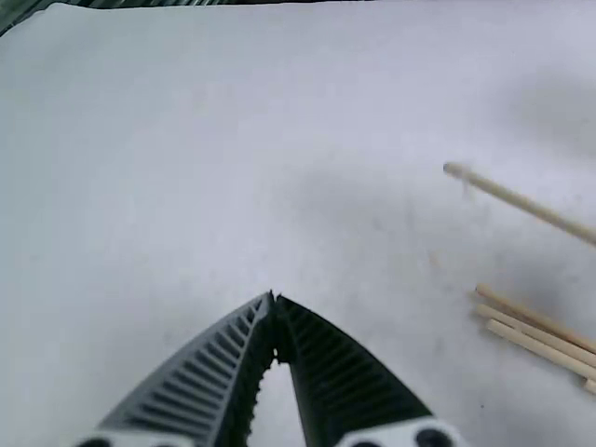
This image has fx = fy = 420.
- farther target (pixel x=154, y=288, pixel x=95, y=88): Pixel x=95, y=88.
- 3D dist pixel x=407, y=378 to pixel x=95, y=88: 34 centimeters.
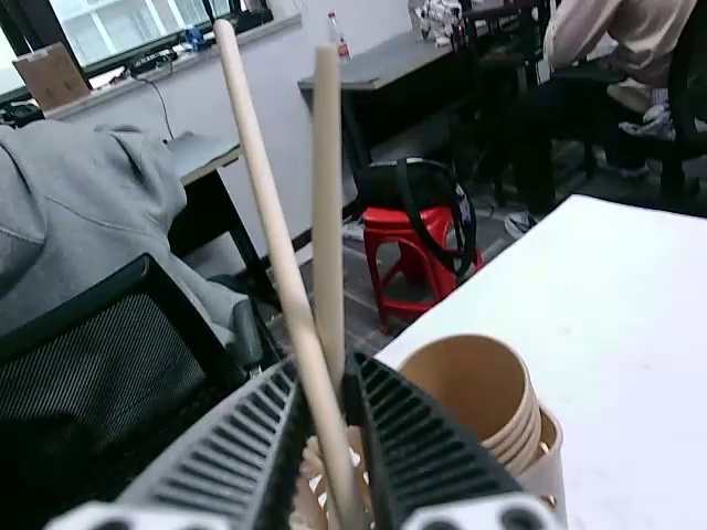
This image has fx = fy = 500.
- farther target (pixel x=582, y=476, pixel x=133, y=281): Pixel x=133, y=281.
- 3D dist pixel x=133, y=281 to pixel x=149, y=54: 194 centimeters.
